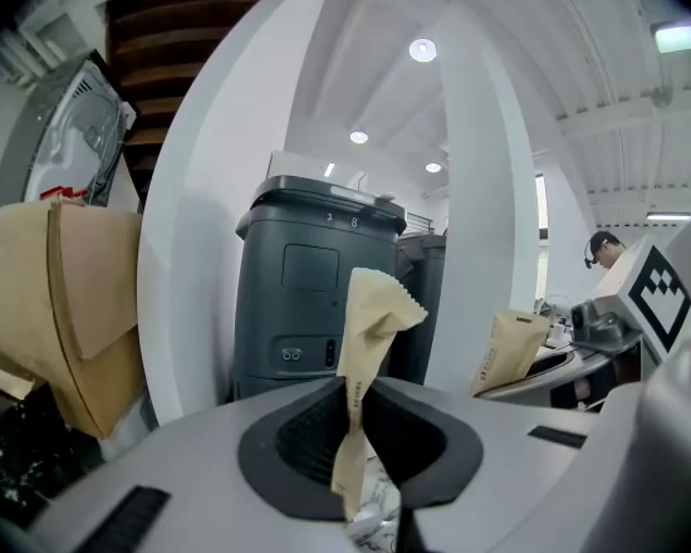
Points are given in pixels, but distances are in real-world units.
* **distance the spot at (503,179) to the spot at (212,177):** 33.1 inches
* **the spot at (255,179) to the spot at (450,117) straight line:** 47.3 inches
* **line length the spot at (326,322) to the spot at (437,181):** 276.8 inches
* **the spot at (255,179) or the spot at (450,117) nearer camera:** the spot at (450,117)
